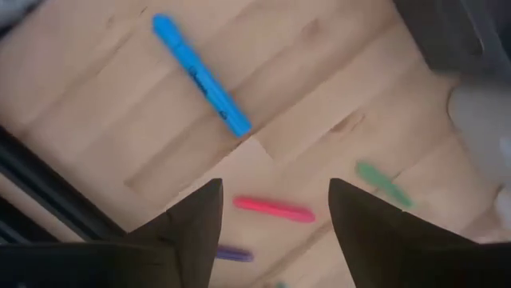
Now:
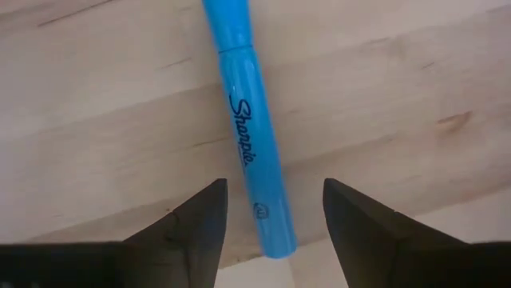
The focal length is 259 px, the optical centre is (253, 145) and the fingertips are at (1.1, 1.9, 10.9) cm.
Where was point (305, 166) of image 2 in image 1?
[241, 87]
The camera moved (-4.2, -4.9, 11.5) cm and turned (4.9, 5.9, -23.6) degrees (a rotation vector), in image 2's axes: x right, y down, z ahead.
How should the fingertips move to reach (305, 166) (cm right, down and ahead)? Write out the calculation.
Same point in image 1: (241, 87)
Lens distortion: small
Without the rotation = (241, 87) rotated by (-4.9, -5.9, 23.6) degrees = (235, 104)
Shift in x = 235 - 305 = -70 px
Pixels from centre = 235 - 253 = -18 px
Depth = (focal length * move right - pixels from centre * move ahead) / shift = (259 * (-4.2) - (-18) * 11.5) / (-70) = (-1087.8 - (-207)) / (-70) = -880.8 / (-70) = 12.6 cm
Right of the camera = (x - centre x) * depth / focal length = (305 - 253) * 12.6 / 259 = 2.5 cm
Down from the camera = (y - centre y) * depth / focal length = (166 - 145) * 12.6 / 259 = 1.0 cm
From the fingertips = (right, down, depth) - fingertips = (2.5, 1.0, 12.6) - (1.1, 1.9, 10.9) = (1.4, -0.9, 1.7) cm
Between the fingers? no
